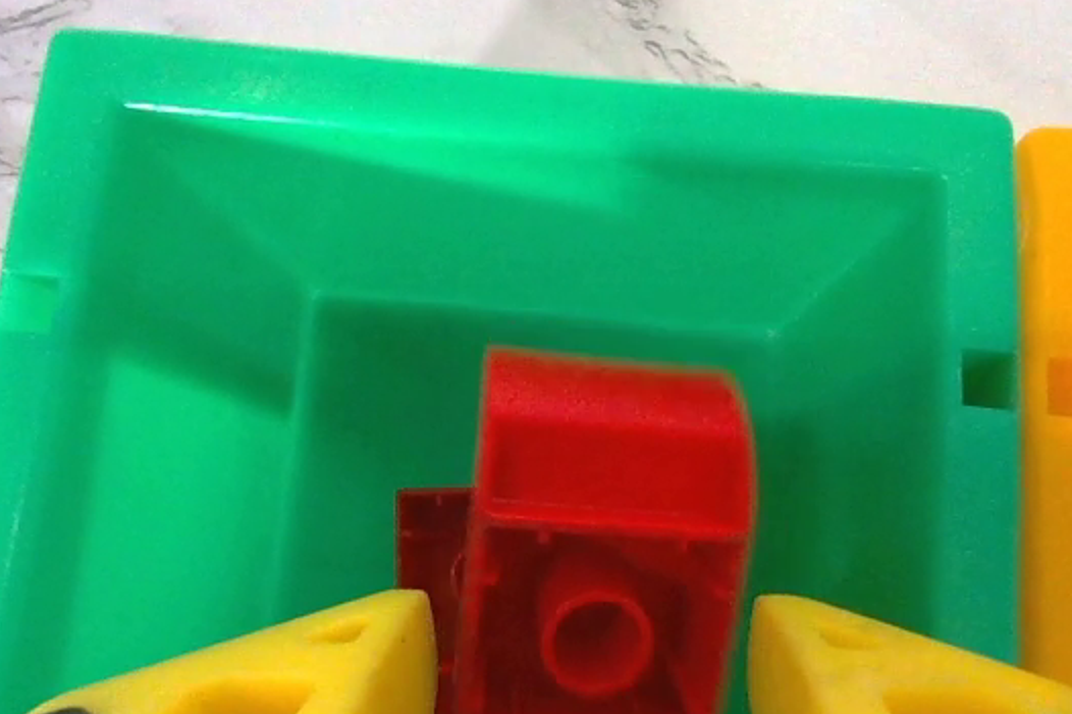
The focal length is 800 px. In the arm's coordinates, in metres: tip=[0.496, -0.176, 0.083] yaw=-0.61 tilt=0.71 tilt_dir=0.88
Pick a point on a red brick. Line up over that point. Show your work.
Red brick: at (610, 513)
Where the gripper would land: (594, 635)
Gap right in the picture ≈ -0.001 m
Gap up in the picture ≈ 0.014 m
Picture right, in the arm's axes = (cos(yaw), sin(yaw)) = (cos(-0.61), sin(-0.61)) = (0.820, -0.573)
Picture up, in the arm's axes = (-sin(yaw), cos(yaw)) = (0.573, 0.820)
Move = gap right × picture right + gap up × picture up = -0.001 × (0.820, -0.573) + 0.014 × (0.573, 0.820) = (0.007, 0.012) m
Target = tip + move = (0.496, -0.176) + (0.007, 0.012) = (0.503, -0.164) m
Length of the move = √(0.007² + 0.012²) = 0.014 m
Lined up before the move (within 0.02 m)? 0.014 < 0.02, so yes
